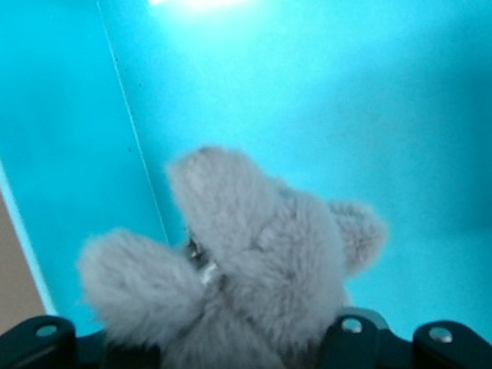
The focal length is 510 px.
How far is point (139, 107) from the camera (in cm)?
28.1
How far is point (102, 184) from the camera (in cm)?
24.8
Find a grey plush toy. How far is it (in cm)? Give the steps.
Location: (239, 309)
Opposite edges: (107, 235), (320, 341)
Apparent size = √((320 - 107)² + (341 - 235)²) = 238 px
Actual size ≈ 5.5 cm
Depth = focal length · actual size / apparent size = 510 · 5.5 / 238 = 11.8 cm
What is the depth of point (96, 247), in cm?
11.6
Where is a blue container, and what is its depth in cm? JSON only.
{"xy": [442, 30], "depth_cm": 25.8}
